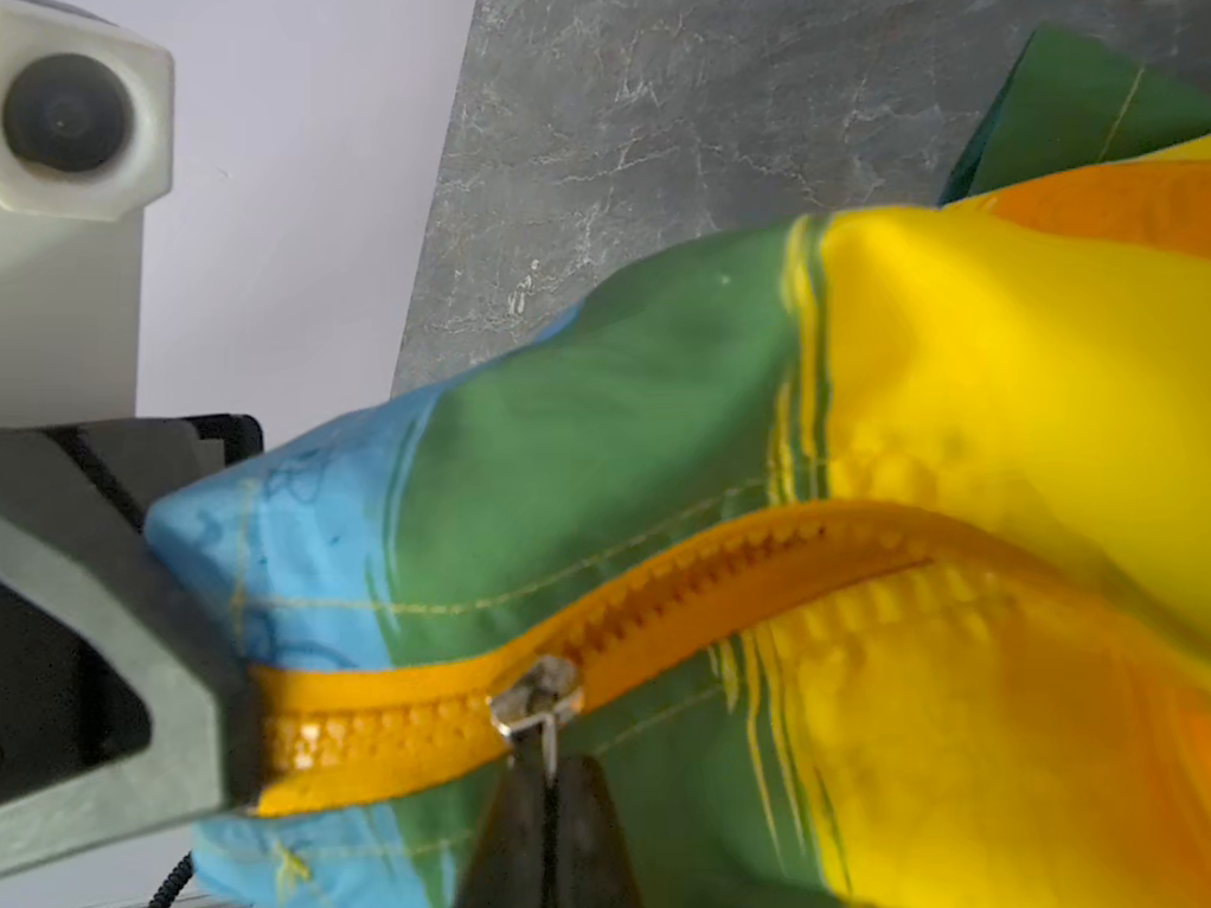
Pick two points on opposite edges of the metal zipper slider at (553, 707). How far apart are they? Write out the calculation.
Real size ≈ 1.0 cm
Edges: (519, 743), (581, 679)
Apparent size = √((581 − 519)² + (743 − 679)²) = 89 px
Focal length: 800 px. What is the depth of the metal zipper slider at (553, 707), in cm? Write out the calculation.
Distance from the camera = focal length × real size ÷ apparent size = 800 × 1.0 ÷ 89 = 9.0 cm
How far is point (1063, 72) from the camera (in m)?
0.174
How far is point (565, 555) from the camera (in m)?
0.105
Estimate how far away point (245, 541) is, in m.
0.106
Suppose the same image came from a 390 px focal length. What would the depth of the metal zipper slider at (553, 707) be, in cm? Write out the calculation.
Distance from the camera = focal length × real size ÷ apparent size = 390 × 1.0 ÷ 89 = 4.4 cm
